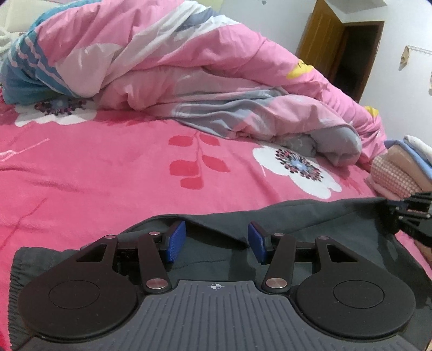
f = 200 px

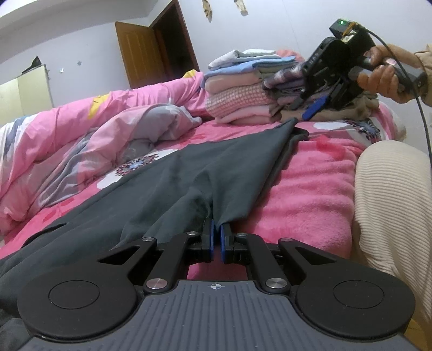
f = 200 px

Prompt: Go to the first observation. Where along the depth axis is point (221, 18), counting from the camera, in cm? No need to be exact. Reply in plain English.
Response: Around 34 cm.

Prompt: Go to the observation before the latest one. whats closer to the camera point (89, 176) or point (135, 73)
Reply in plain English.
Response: Should be point (89, 176).

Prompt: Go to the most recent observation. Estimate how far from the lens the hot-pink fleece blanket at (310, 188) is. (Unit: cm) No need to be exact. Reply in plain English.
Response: It's 18 cm away.

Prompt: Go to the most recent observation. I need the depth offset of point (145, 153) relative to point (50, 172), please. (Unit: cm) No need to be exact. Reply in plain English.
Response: That's about 20 cm.

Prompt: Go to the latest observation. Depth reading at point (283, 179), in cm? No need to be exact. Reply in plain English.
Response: Estimated at 21 cm.

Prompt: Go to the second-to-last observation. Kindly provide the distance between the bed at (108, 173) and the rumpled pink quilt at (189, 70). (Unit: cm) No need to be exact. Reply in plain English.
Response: Around 27 cm.

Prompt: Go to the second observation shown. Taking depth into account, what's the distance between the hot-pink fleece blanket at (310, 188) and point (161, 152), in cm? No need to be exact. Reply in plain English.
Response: That's roughly 48 cm.

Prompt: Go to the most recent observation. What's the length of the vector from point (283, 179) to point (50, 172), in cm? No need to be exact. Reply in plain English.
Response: The distance is about 57 cm.

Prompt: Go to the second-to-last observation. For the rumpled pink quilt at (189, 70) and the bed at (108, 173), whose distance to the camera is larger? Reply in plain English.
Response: The rumpled pink quilt, I'd say.

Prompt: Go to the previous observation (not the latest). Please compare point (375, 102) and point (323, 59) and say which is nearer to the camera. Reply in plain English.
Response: Going with point (375, 102).

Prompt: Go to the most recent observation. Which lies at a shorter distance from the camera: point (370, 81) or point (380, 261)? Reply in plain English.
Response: Point (380, 261) is in front.

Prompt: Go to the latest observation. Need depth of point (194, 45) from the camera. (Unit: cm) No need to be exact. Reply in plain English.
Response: Estimated at 194 cm.

